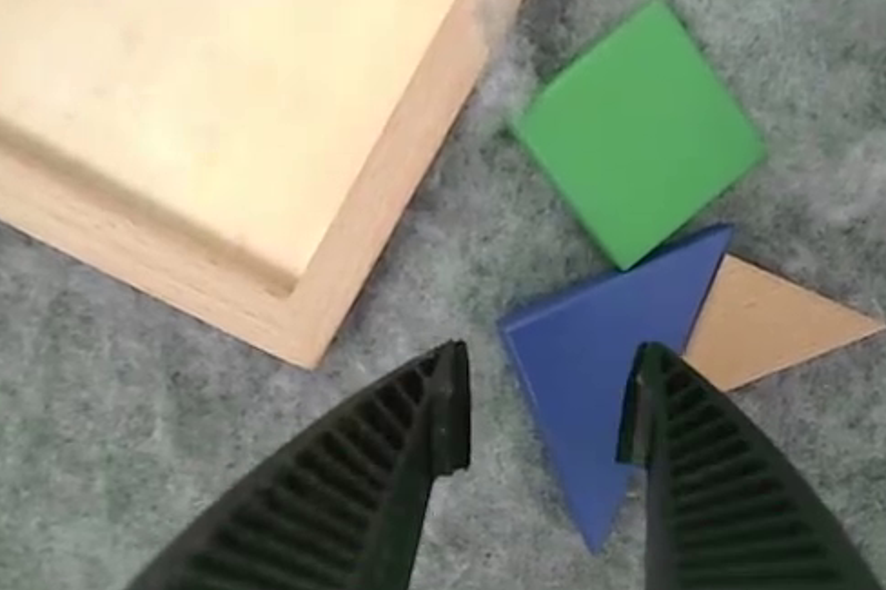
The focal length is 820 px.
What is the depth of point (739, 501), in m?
0.094
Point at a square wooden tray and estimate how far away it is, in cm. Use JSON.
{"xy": [216, 20], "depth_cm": 14.8}
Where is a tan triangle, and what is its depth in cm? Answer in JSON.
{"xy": [761, 325], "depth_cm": 15.6}
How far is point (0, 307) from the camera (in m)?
0.151
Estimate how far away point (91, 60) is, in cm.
14.6
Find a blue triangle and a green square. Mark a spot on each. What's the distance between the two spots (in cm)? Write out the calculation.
Blue triangle: pixel (572, 344), depth ~ 15.3 cm
Green square: pixel (638, 131), depth ~ 15.1 cm
Gap across the image ~ 4.1 cm
Depth gap = 15.3 - 15.1 = 0.2 cm
Straight-line distance = sqrt(gap across the image**2 + depth gap**2) = sqrt(4.1**2 + 0.2**2) = 4.1 cm
